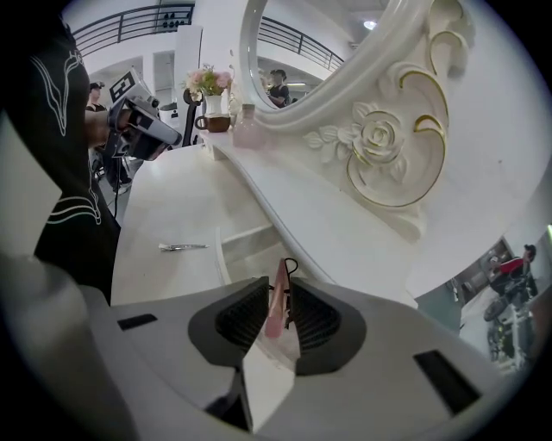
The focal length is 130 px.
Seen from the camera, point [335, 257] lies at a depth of 11.7 centimetres.
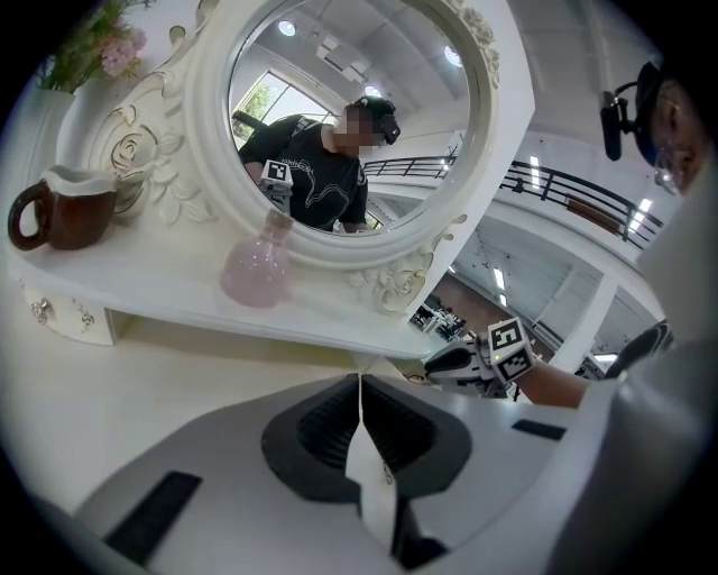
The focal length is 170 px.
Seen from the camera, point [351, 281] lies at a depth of 32.3 centimetres.
